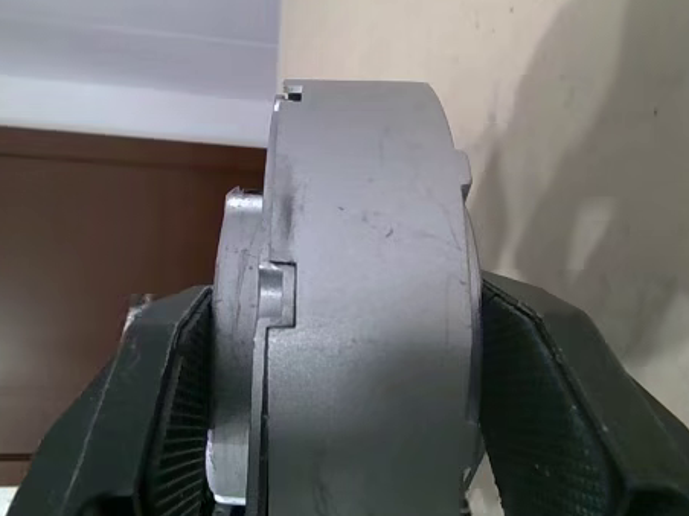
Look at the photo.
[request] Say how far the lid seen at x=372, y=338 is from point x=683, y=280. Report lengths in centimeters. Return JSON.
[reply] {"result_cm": 8}
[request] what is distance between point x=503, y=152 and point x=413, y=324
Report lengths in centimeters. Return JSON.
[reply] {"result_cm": 13}
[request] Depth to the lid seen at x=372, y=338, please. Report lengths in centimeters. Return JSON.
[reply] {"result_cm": 8}
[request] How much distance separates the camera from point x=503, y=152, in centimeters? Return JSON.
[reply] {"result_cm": 20}
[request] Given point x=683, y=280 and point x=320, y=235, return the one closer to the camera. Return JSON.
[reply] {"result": "point x=320, y=235"}
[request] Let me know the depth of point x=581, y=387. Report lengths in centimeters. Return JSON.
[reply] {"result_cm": 7}
